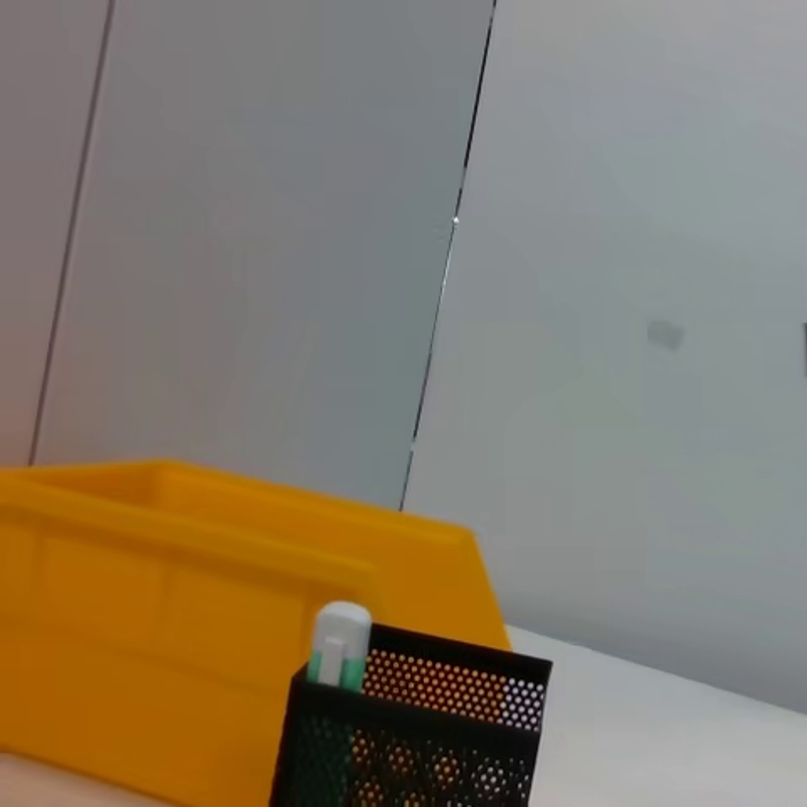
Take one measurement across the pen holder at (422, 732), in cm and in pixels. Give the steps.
Actual size ≈ 6.9 cm
Opposite edges: (287, 708), (537, 750)
Size in pixels = √((537 − 287)² + (750 − 708)²) = 254 px
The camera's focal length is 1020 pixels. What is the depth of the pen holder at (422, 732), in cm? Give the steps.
Depth = focal length × actual size ÷ size in pixels = 1020 × 6.9 ÷ 254 = 27.7 cm
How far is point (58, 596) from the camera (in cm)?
43.3
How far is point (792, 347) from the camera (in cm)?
83.6
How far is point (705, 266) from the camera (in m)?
0.85
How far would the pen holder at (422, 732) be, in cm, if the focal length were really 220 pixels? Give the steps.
Depth = focal length × actual size ÷ size in pixels = 220 × 6.9 ÷ 254 = 6.0 cm
